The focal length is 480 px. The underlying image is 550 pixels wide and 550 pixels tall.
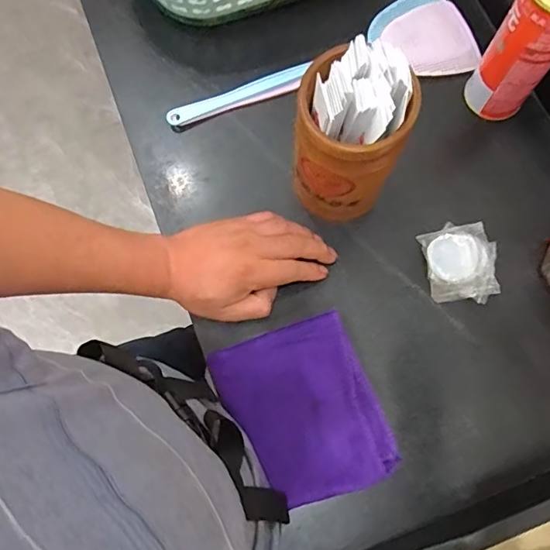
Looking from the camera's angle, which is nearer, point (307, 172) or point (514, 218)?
point (307, 172)

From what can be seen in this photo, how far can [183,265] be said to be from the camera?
47.0 centimetres

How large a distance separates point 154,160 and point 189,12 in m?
0.188

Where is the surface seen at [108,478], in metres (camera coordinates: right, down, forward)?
(-0.092, 0.112, 0.266)

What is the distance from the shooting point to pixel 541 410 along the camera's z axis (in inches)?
18.86

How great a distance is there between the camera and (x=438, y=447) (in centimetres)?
48.1

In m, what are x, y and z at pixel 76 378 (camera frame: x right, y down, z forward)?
(-0.127, 0.066, 0.310)

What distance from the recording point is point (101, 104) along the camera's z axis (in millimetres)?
1542

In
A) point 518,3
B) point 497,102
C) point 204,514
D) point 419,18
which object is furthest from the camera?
point 419,18

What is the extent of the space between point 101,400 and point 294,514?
260 millimetres

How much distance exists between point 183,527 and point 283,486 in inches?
6.98

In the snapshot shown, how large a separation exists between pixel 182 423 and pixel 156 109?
14.71 inches

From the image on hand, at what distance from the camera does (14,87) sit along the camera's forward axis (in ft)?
5.267

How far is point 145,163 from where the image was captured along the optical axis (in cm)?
55.1

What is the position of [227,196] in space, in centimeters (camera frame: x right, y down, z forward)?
(-5.4, -8.9, 55.0)

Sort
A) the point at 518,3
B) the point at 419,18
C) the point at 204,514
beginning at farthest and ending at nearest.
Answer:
1. the point at 419,18
2. the point at 518,3
3. the point at 204,514

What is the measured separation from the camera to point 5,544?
0.653ft

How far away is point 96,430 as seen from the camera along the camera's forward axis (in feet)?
0.925

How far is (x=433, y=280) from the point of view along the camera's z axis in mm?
491

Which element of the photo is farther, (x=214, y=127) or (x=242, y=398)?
(x=214, y=127)

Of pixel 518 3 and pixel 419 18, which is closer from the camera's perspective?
pixel 518 3

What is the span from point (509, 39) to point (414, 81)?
16.2cm

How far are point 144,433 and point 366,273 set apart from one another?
0.298 metres
